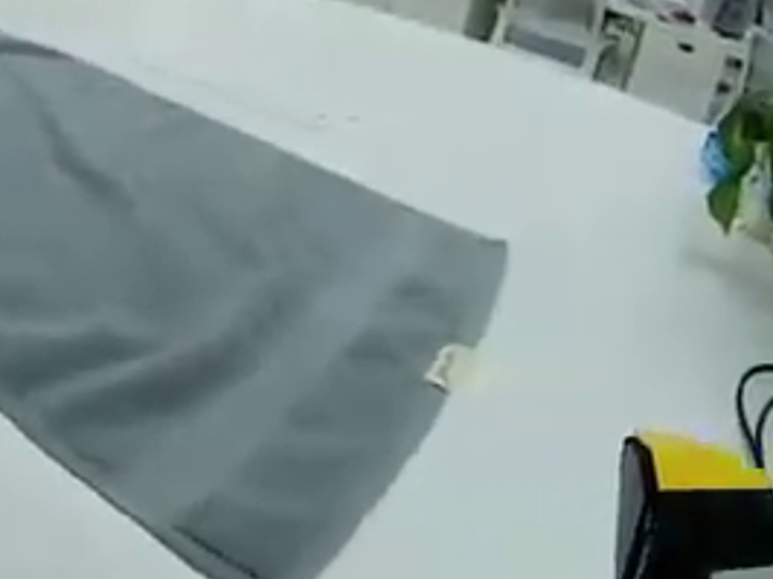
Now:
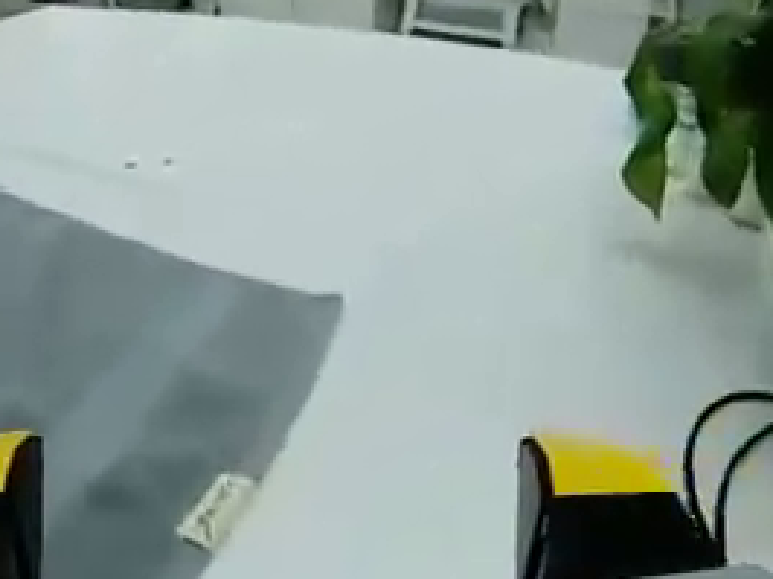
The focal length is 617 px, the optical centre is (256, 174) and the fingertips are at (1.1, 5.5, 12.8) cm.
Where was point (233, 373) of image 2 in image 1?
[441, 281]
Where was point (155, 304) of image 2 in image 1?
[370, 224]
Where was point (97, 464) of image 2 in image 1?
[350, 330]
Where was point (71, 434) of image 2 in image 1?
[325, 308]
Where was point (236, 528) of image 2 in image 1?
[462, 379]
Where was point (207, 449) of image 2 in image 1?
[433, 327]
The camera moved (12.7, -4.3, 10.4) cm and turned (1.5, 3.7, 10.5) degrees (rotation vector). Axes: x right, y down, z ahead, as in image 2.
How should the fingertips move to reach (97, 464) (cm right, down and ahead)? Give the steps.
Same point in image 1: (350, 330)
Lens distortion: too large to triangulate
Depth: about 25.9 cm
Right of the camera: about -7.5 cm
Down from the camera: about 13.5 cm
From the fingertips = (right, down, depth) - fingertips = (-7.5, 13.5, 25.9) - (1.1, 5.5, 12.8) = (-8.6, 8.0, 13.1) cm
If I closed now, would that point be between the fingertips? no
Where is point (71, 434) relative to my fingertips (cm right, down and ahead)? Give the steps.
Same point in image 1: (325, 308)
Lens distortion: too large to triangulate
Depth: about 27.4 cm
Right of the camera: about -9.1 cm
Down from the camera: about 12.8 cm
From the fingertips = (right, down, depth) - fingertips = (-9.1, 12.8, 27.4) - (1.1, 5.5, 12.8) = (-10.2, 7.3, 14.6) cm
If I closed now, would that point be between the fingertips? no
